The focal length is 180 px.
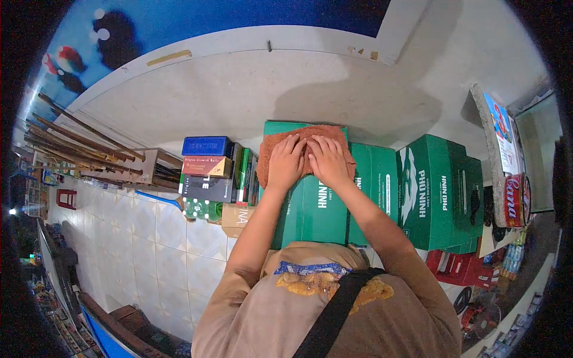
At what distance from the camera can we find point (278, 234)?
0.492m

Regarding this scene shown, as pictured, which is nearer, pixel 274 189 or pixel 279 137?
pixel 274 189

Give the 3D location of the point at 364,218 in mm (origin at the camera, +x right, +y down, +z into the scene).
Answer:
(170, 83, 386)

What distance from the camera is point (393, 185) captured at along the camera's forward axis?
2.020ft

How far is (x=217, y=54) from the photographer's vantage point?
0.248 meters

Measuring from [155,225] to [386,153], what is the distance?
193.5 cm

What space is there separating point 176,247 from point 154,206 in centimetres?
46.8

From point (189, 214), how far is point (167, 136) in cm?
59.2

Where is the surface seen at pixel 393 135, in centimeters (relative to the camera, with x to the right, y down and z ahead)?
(35.0, -15.5, 52.9)

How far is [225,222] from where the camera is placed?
108.5cm

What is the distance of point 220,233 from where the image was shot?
144.4cm

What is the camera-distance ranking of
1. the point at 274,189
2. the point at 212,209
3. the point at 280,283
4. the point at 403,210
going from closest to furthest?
the point at 280,283, the point at 274,189, the point at 403,210, the point at 212,209

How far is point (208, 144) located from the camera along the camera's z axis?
2.226 ft

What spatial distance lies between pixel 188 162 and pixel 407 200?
2.773 feet

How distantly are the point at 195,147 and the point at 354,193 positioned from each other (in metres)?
0.625

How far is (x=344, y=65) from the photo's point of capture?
26.7cm

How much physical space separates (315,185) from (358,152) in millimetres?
256

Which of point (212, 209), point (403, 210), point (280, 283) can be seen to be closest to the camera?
point (280, 283)

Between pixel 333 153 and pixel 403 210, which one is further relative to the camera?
pixel 403 210

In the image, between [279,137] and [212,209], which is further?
[212,209]

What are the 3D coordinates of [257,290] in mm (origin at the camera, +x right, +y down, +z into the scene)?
(-53, 181, 263)

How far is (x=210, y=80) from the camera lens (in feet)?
1.115

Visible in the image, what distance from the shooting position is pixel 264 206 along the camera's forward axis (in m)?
0.436
